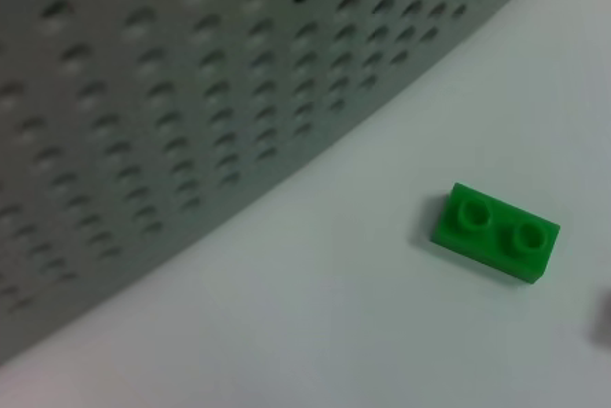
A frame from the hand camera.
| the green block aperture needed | 0.018 meters. |
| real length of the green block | 0.031 meters. |
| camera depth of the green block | 0.225 meters. |
